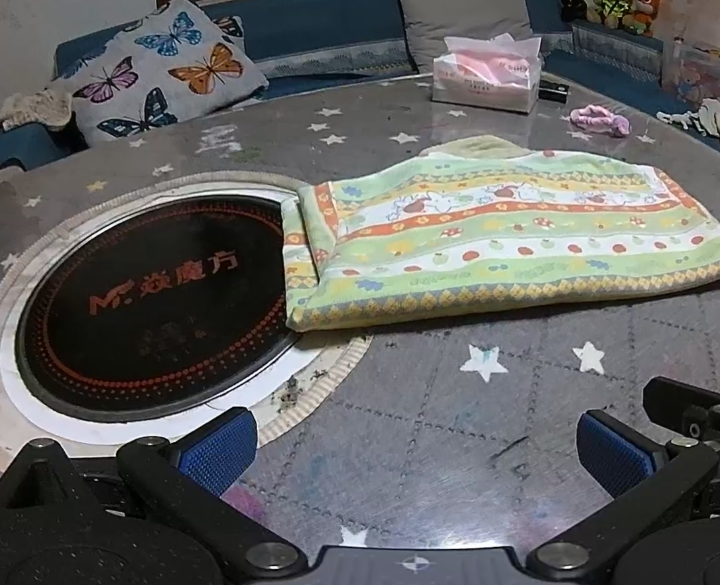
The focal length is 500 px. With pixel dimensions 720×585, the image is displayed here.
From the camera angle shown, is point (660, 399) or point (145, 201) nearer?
point (660, 399)

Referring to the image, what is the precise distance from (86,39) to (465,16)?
150.9 cm

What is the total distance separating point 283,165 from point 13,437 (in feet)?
1.08

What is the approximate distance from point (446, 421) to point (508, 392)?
0.04 m

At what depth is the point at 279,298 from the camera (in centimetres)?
31.6

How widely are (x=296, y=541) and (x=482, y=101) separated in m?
0.53

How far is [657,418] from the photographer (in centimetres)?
16.4

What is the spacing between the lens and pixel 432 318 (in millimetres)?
287

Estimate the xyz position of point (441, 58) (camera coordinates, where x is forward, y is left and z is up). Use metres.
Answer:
(0.557, -0.093, 0.284)

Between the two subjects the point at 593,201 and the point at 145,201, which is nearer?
the point at 593,201

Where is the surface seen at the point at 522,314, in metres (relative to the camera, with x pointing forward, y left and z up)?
(0.284, -0.095, -0.013)

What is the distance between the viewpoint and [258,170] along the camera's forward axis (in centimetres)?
45.4

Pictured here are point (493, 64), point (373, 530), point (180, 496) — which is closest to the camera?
point (180, 496)

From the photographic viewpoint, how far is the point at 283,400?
0.25 meters

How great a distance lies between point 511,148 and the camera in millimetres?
417

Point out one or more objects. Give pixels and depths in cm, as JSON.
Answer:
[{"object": "tissue box", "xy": [485, 75], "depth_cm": 54.2}, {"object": "black round cooktop", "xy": [145, 304], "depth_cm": 32.1}, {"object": "pink scrunchie", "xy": [599, 119], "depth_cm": 50.0}, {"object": "grey star-print table", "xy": [448, 424], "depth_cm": 23.0}, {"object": "dark remote", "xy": [552, 91], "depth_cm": 59.2}]

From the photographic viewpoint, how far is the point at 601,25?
1933 mm

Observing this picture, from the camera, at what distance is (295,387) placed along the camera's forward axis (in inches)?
10.00
